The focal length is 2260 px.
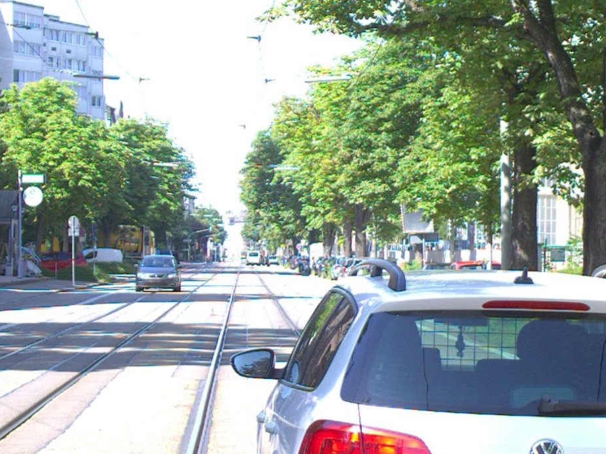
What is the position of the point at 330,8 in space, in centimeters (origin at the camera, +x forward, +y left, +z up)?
(4669, -56, 448)

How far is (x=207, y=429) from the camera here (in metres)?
18.7

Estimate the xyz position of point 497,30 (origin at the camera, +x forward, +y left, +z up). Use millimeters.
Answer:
(41850, -3598, 3616)

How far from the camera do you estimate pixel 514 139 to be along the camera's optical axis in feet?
154

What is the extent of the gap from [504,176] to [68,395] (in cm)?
3288

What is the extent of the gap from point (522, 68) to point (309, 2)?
5.18 meters

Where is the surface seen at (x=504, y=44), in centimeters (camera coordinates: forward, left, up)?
(4639, -412, 372)

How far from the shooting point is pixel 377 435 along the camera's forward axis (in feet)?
22.5

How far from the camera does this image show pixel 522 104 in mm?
51657

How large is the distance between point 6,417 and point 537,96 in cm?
2958

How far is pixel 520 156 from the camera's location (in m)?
56.5

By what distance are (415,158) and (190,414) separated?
58.1m

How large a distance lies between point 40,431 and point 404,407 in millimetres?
11776

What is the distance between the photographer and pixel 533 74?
48.3 metres

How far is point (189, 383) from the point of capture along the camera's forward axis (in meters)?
24.8

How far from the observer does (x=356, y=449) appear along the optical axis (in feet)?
22.8

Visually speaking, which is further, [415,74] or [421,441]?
[415,74]

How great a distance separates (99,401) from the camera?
2175 centimetres

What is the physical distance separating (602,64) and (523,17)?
292 inches
